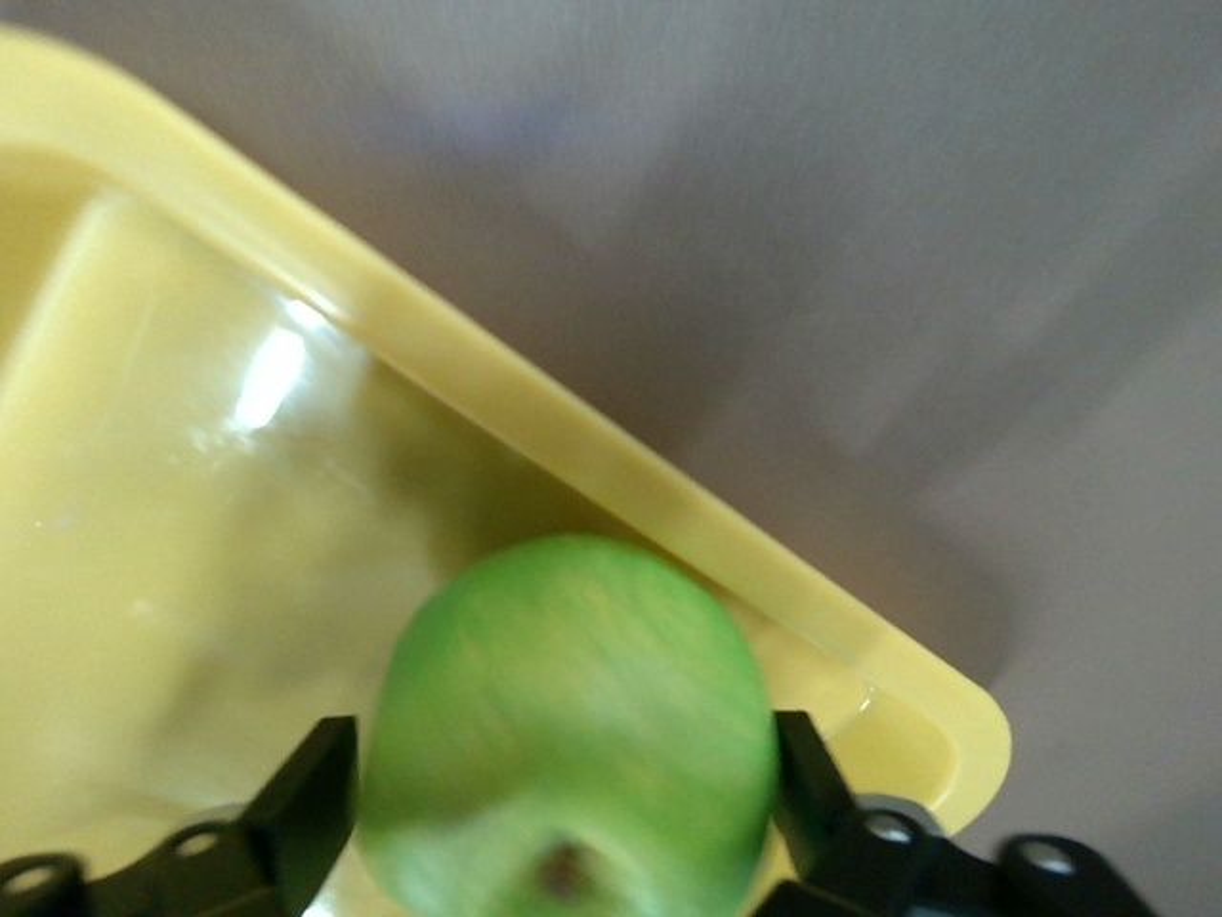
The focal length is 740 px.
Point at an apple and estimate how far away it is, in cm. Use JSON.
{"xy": [573, 671], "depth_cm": 11.8}
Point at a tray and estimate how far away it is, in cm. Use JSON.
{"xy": [573, 459], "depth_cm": 12.6}
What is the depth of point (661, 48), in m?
0.124
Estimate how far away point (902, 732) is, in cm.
18.2
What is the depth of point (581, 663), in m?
0.118
